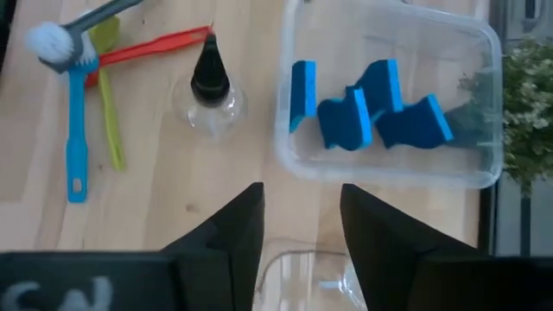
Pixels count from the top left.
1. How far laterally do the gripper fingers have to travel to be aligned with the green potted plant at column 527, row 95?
right by 25.6 centimetres
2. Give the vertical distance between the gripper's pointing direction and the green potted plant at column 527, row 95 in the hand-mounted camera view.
up by 1.2 centimetres
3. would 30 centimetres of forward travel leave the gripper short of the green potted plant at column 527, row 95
nope
